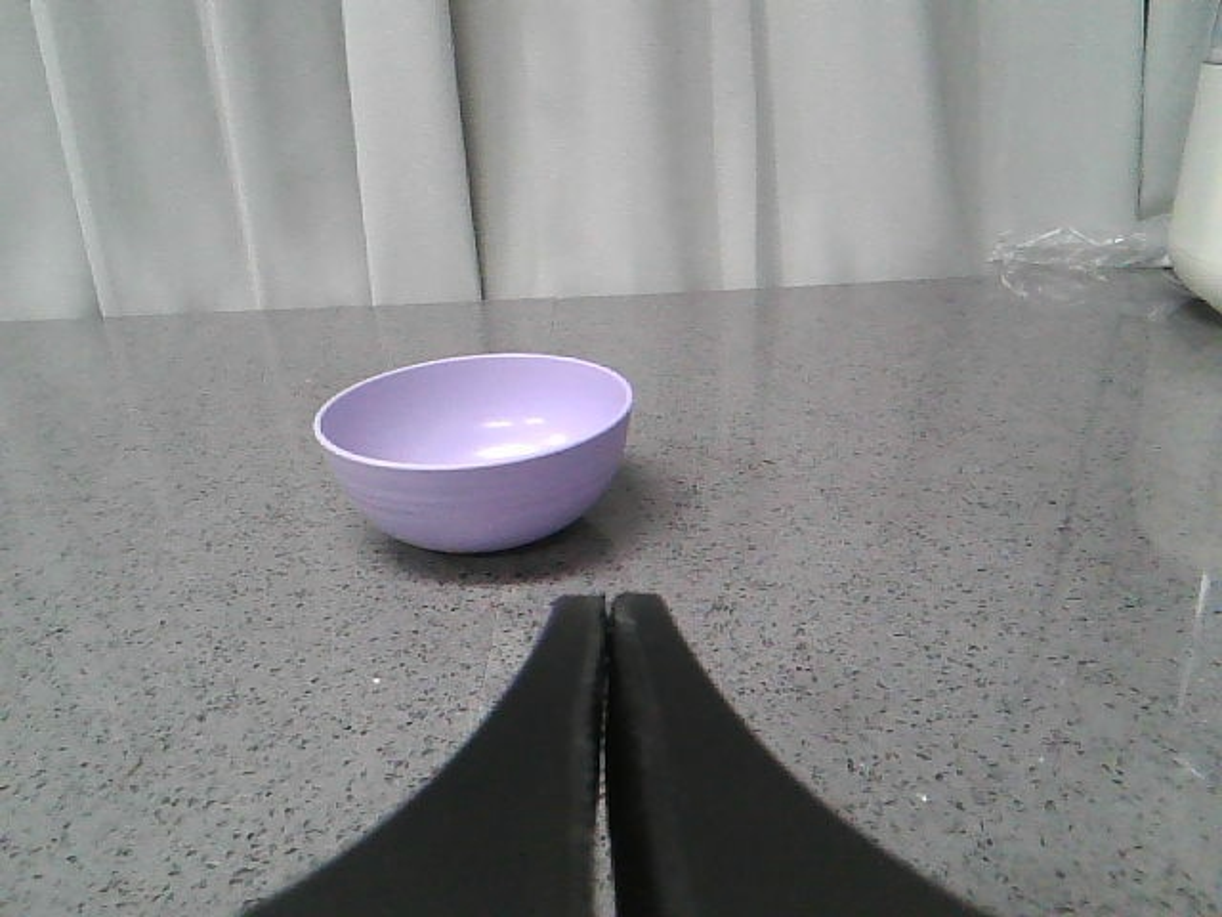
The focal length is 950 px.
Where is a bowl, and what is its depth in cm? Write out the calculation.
Pixel: (447, 482)
Edge pixels: (325, 452), (623, 452)
Size in the image = 623 - 325 = 298 px
Actual size: about 11.6 cm
Distance from the camera = focal length * actual size / size in the image = 950 * 11.6 / 298 = 37.0 cm
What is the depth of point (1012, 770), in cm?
26.9
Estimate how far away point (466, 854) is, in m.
0.065
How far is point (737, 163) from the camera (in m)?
0.791
